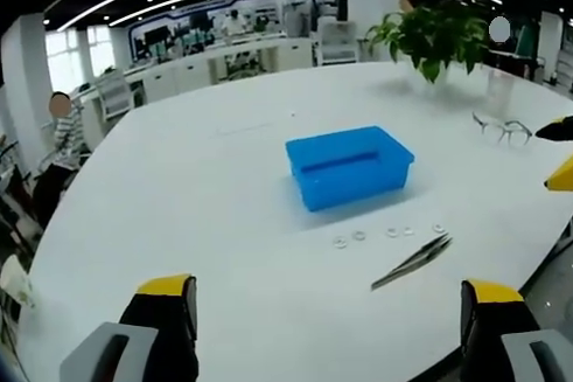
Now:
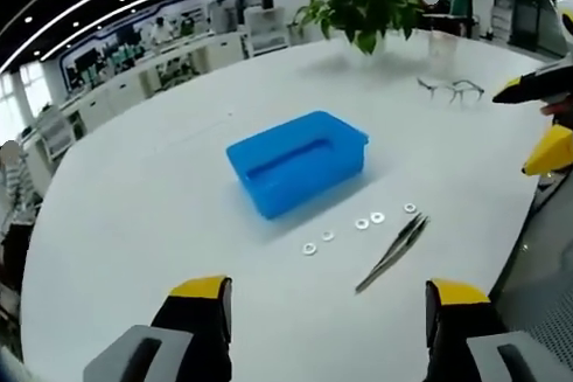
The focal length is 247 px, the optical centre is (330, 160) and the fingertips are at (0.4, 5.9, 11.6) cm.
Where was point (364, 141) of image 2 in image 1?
[410, 160]
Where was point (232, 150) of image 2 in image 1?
[291, 145]
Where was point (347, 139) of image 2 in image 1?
[395, 156]
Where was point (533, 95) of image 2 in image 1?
out of view
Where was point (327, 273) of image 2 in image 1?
[351, 268]
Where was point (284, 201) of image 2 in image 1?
[328, 199]
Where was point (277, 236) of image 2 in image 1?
[315, 228]
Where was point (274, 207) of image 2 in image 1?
[318, 202]
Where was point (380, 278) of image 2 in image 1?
[395, 281]
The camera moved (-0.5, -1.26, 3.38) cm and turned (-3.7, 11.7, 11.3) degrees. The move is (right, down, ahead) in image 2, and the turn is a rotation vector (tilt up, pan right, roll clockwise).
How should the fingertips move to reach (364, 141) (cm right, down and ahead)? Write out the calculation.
In image 1: (410, 160)
Lens distortion: small
With the camera's turn undone = (410, 160) rotated by (3.7, -11.7, -11.3) degrees = (355, 134)
Shift in x = 355 − 364 = -9 px, too small to triangulate
Estimated depth ≈ 31.7 cm
Right of the camera = (x − centre x) × depth ÷ focal length = (364 − 330) × 31.7 ÷ 247 = 4.4 cm
Down from the camera = (y − centre y) × depth ÷ focal length = (141 − 160) × 31.7 ÷ 247 = -2.4 cm
Offset = (right, down, depth) − fingertips = (4.4, -2.4, 31.7) − (0.4, 5.9, 11.6) = (4.0, -8.3, 20.1) cm
Between the fingers? no
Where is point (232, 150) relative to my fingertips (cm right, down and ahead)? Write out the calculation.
In image 1: (291, 145)
Lens distortion: small
With the camera's turn undone = (291, 145) rotated by (3.7, -11.7, -11.3) degrees = (233, 141)
Shift in y = 141 − 150 = -9 px, too small to triangulate
Estimated depth ≈ 32.8 cm
Right of the camera ≈ -13.8 cm
Down from the camera ≈ -1.4 cm
Offset = (right, down, depth) − fingertips = (-13.8, -1.4, 32.8) − (0.4, 5.9, 11.6) = (-14.2, -7.3, 21.2) cm
Between the fingers? no
